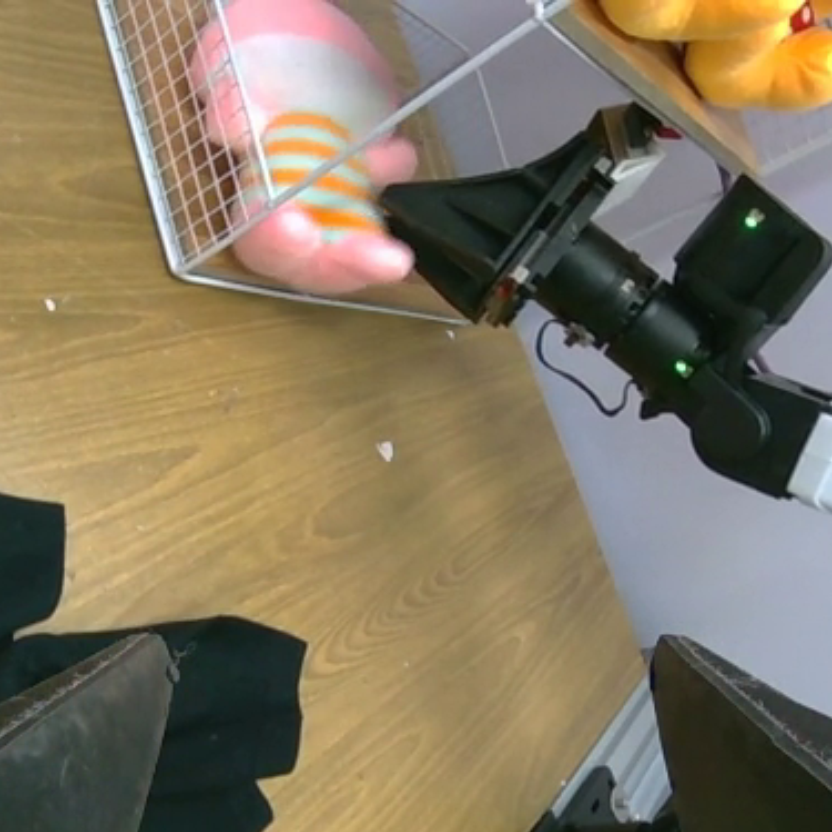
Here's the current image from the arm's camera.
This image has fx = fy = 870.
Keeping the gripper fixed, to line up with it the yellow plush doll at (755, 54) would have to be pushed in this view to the left.
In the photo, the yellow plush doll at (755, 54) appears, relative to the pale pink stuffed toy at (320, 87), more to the right.
